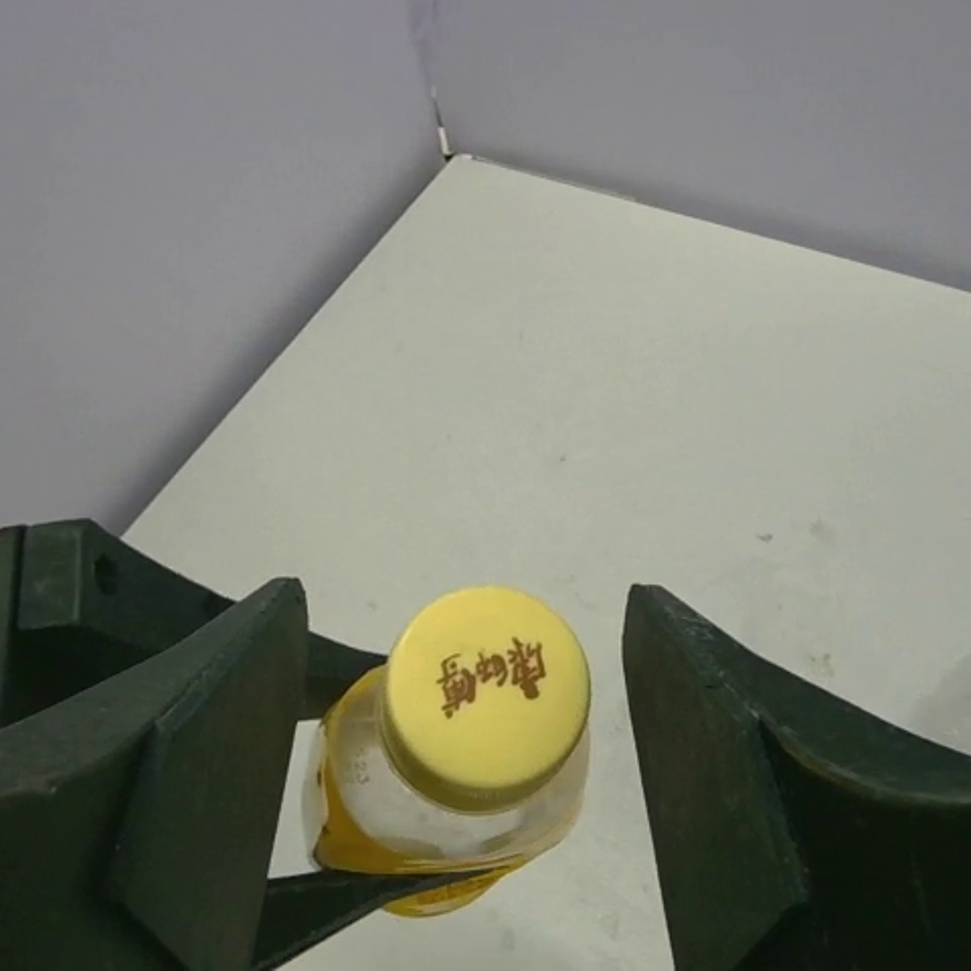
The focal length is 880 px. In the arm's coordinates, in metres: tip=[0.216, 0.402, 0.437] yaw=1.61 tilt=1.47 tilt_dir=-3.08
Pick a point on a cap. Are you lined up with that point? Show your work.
Cap: pixel (488, 688)
Where the gripper would land if lowered vertically: (609, 931)
Offset right in the picture: about 0.007 m (measured parallel to the ground, though from here the point appears left of the landing spot)
Offset up in the picture: about -0.022 m (measured parallel to the ground, though from here the point appears above the landing spot)
Picture right, in the arm's axes = (cos(yaw), sin(yaw)) = (cos(1.61), sin(1.61)) = (-0.039, 0.999)
Picture up, in the arm's axes = (-sin(yaw), cos(yaw)) = (-0.999, -0.039)
Move = offset right * picture right + offset up * picture up = 0.007 * (-0.039, 0.999) + (-0.022) * (-0.999, -0.039) = (0.022, 0.008) m
Goal = tip + move = (0.216, 0.402) + (0.022, 0.008) = (0.238, 0.410) m
Length of the move = sqrt(0.022^2 + 0.008^2) = 0.023 m
Lined up (within 0.02 m)? 0.023 >= 0.02, so no
